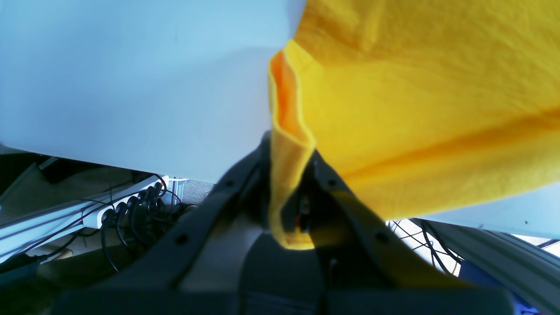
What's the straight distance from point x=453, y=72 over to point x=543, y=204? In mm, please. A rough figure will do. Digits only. 129
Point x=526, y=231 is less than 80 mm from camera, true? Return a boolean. False
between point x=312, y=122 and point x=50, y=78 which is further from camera point x=50, y=78
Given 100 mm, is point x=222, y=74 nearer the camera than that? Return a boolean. False
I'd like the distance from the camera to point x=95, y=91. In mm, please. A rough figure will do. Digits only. 194
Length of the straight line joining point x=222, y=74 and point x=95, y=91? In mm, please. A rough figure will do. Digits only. 109
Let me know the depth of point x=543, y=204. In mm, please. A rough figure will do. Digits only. 180
